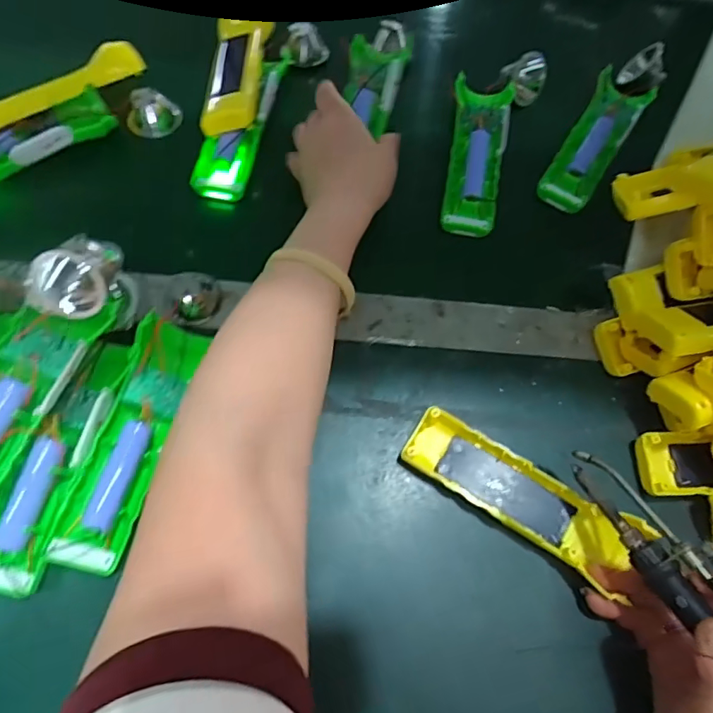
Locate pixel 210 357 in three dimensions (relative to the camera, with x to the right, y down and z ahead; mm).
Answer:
(-74, 1, 266)

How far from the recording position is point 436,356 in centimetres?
39.7

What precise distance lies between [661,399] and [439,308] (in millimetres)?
168

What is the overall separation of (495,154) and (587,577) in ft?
1.123

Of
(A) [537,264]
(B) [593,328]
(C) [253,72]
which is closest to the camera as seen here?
(B) [593,328]

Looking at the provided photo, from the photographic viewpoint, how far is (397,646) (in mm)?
324

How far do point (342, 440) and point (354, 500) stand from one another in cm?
4.2

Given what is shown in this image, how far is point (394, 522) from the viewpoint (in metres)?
0.349

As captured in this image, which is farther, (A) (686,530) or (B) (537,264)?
(B) (537,264)

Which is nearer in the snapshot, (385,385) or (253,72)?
(385,385)

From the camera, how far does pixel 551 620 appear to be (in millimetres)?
333

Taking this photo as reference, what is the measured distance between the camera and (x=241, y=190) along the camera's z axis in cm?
44.0

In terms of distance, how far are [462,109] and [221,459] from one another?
1.332ft

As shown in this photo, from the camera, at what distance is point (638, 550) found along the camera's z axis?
11.71 inches

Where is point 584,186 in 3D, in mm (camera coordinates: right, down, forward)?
(201, -150, 462)

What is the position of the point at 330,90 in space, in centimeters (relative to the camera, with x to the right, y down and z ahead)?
(-2.1, -21.5, 42.3)

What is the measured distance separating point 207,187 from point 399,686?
394 millimetres

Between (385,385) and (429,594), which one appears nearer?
(429,594)

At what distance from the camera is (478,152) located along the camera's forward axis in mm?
449

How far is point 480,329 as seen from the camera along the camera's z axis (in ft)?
1.341

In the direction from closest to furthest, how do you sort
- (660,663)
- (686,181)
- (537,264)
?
(660,663)
(686,181)
(537,264)

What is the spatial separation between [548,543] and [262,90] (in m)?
0.424

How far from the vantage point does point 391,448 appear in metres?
0.366
